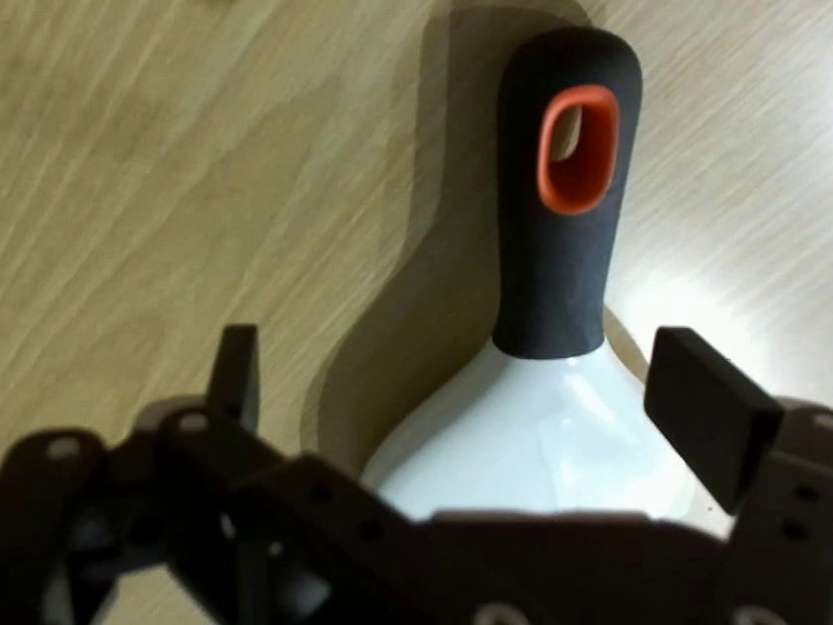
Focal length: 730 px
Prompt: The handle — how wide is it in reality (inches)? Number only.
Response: 1.3

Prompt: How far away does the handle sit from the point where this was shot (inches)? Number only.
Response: 7.1

